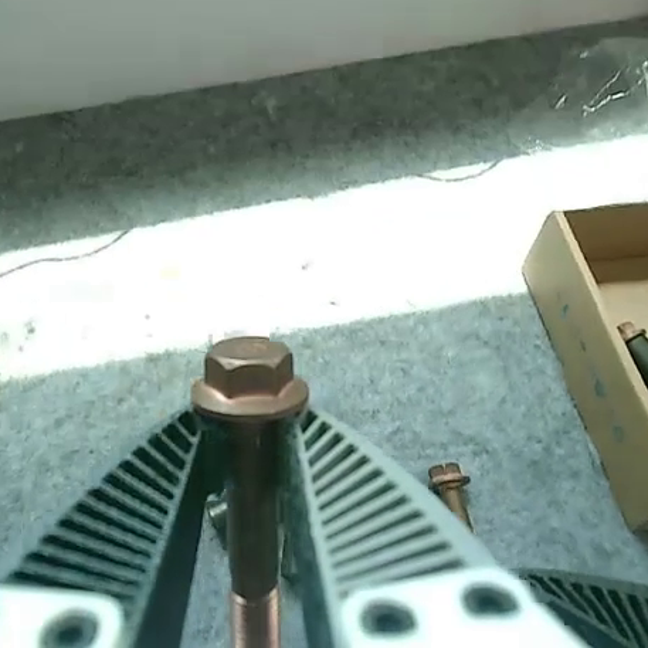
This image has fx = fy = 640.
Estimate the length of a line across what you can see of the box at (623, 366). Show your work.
Actual span ≈ 15.9 cm
Opposite edges: (623, 206), (623, 514)
Span in pixels = 514 − 206 = 308 px
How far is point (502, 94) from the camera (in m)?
0.464
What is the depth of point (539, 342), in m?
0.349
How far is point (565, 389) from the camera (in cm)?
33.3
